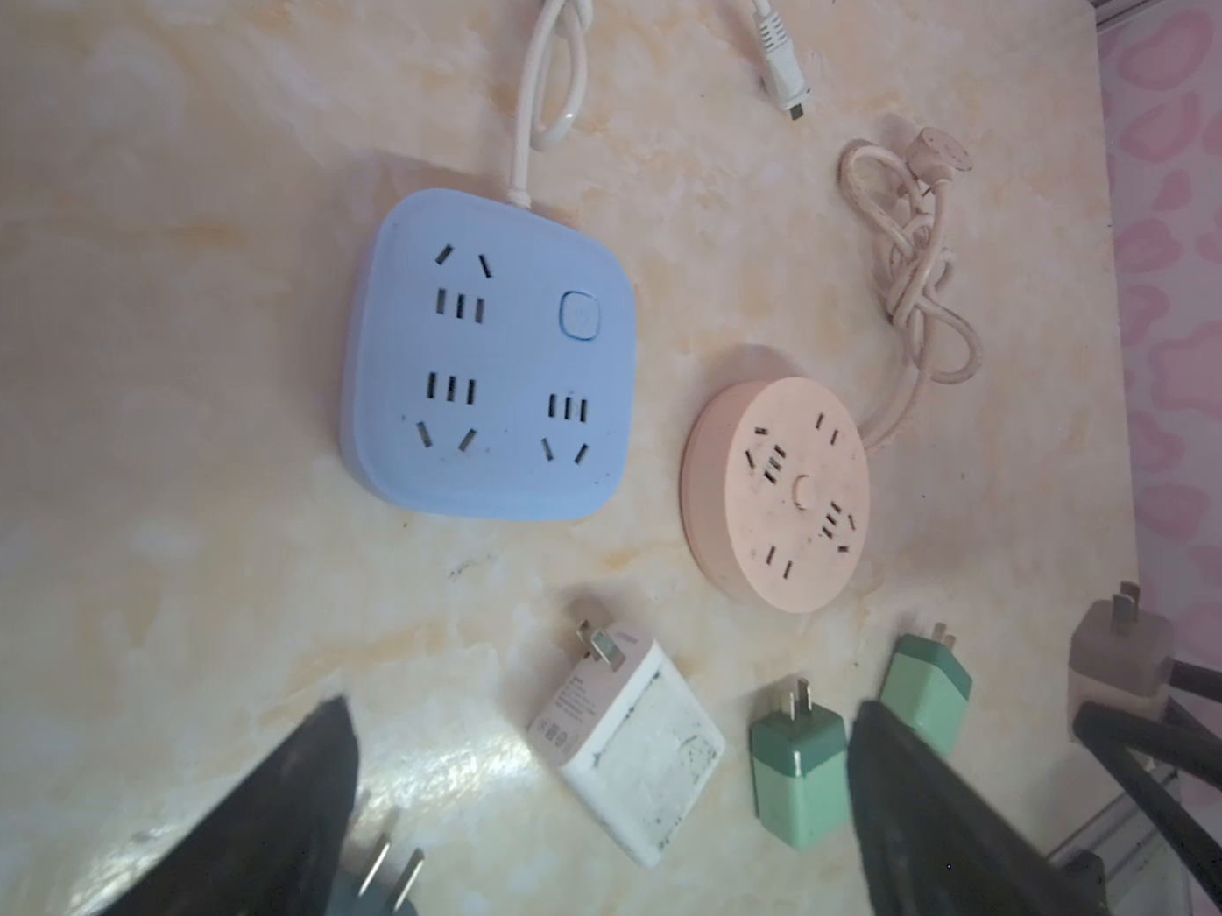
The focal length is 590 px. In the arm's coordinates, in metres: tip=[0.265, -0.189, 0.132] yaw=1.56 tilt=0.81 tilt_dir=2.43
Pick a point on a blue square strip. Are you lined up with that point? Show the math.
Blue square strip: pixel (490, 357)
Spot straight below the gripper: (394, 599)
Offset right in the picture: about 0.019 m
Offset up in the picture: about 0.074 m
Picture right, in the arm's axes = (cos(yaw), sin(yaw)) = (cos(1.56), sin(1.56)) = (0.011, 1.000)
Picture up, in the arm's axes = (-sin(yaw), cos(yaw)) = (-1.000, 0.011)
Move = offset right * picture right + offset up * picture up = 0.019 * (0.011, 1.000) + 0.074 * (-1.000, 0.011) = (-0.074, 0.020) m
New position = tip + move = (0.265, -0.189) + (-0.074, 0.020) = (0.191, -0.169) m
Distance to move = sqrt((-0.074)^2 + 0.020^2) = 0.077 m
Lined up (within 0.02 m)? 0.077 >= 0.02, so no
